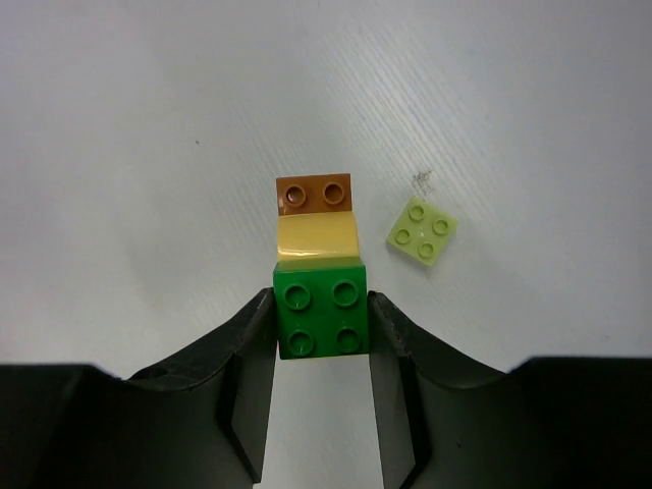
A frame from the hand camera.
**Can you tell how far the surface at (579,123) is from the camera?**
Roughly 0.239 m.

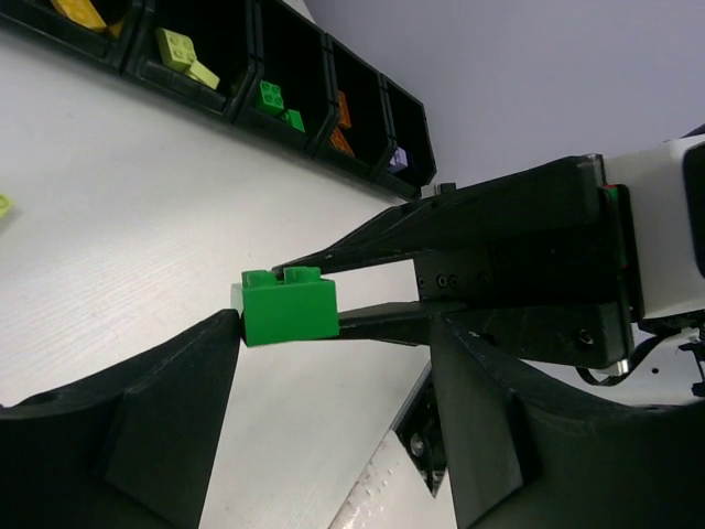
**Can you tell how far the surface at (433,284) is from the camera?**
Roughly 0.210 m.

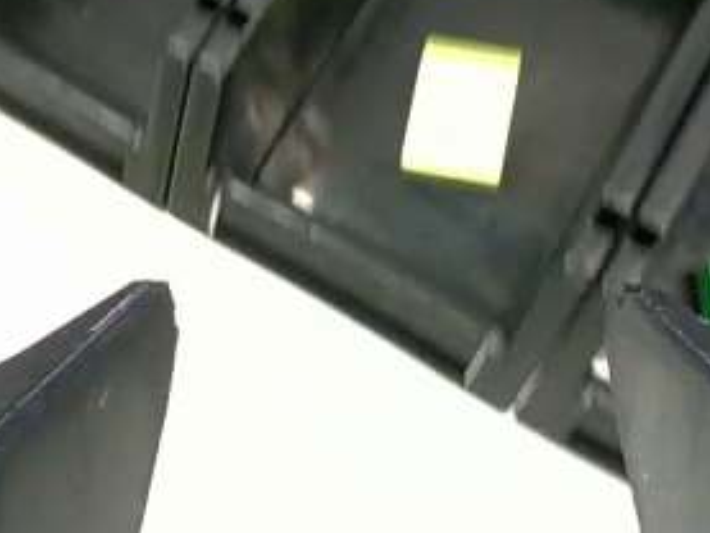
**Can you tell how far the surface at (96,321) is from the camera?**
Roughly 0.127 m.

